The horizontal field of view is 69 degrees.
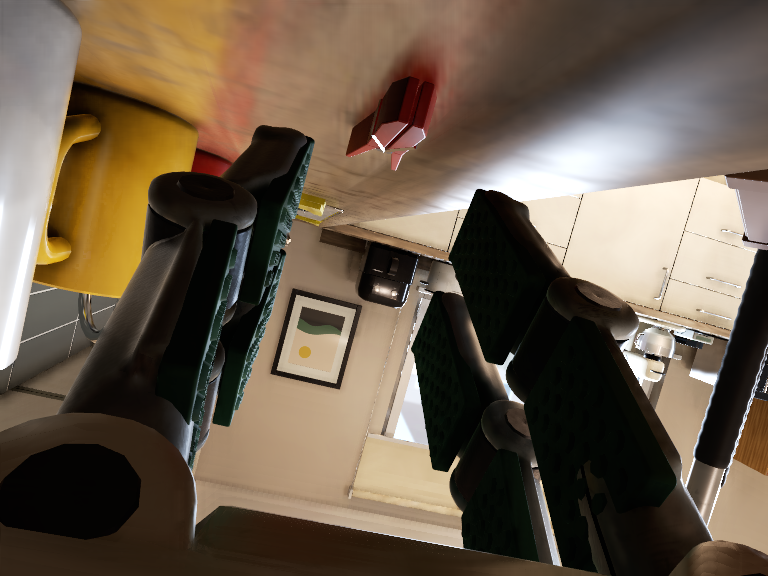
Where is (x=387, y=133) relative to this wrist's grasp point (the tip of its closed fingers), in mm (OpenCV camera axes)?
(5, -38, 8)

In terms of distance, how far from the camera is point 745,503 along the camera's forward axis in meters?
3.83

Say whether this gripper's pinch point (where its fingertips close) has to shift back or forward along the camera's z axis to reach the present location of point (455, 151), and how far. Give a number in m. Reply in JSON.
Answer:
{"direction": "forward", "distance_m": 0.055}

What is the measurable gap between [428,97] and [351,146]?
65mm

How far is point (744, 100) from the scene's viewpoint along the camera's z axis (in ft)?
0.29

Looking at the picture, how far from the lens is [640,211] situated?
2863mm

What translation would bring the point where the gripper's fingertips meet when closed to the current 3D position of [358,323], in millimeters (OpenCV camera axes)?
(-148, 212, 3182)

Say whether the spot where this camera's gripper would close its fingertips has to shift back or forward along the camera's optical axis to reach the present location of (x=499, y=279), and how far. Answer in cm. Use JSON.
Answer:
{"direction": "back", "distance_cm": 2.0}

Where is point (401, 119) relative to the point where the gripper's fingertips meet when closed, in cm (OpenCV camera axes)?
(0.8, -3.6, -0.8)

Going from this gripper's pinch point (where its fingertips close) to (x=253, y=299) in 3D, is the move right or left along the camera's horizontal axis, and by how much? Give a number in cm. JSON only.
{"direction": "left", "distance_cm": 1.9}

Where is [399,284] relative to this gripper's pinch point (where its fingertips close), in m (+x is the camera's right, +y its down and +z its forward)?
(0.084, -0.018, 2.760)

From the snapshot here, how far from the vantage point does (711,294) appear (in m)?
2.97

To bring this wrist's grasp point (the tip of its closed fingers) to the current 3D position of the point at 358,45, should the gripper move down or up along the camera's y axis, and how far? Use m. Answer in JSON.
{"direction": "up", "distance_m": 0.048}

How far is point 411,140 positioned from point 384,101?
0.01m

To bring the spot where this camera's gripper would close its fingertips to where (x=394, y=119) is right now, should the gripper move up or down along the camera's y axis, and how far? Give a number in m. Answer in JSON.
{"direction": "up", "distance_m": 0.037}

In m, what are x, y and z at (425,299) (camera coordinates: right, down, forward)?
(0.256, 0.071, 3.419)

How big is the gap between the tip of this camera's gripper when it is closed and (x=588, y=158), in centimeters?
7.0

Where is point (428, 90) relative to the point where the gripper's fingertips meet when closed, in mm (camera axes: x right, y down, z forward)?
(14, -43, -8)

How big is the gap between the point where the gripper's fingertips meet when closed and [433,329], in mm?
25

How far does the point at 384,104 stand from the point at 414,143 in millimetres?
13
